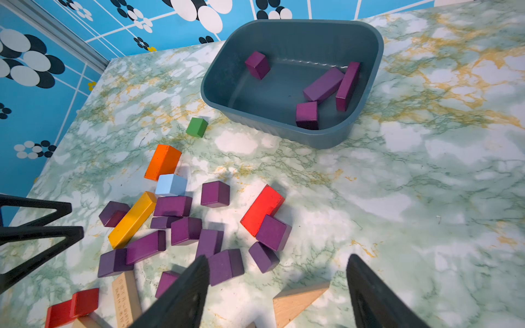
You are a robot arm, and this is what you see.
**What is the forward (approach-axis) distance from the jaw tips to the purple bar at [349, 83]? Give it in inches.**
8.1 in

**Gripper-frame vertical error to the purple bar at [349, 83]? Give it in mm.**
up by 63 mm

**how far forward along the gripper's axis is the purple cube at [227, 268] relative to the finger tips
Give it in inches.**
2.9 in

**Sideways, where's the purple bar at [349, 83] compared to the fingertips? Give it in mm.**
right by 102 mm

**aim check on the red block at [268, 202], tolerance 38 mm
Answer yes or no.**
no

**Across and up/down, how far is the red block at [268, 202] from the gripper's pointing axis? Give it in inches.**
left by 0.2 in; down by 2.6 in

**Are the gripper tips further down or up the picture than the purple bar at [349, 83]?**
down

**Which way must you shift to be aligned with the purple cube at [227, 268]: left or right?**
left

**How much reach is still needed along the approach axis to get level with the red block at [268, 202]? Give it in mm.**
131 mm

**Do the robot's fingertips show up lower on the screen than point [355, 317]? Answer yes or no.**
no

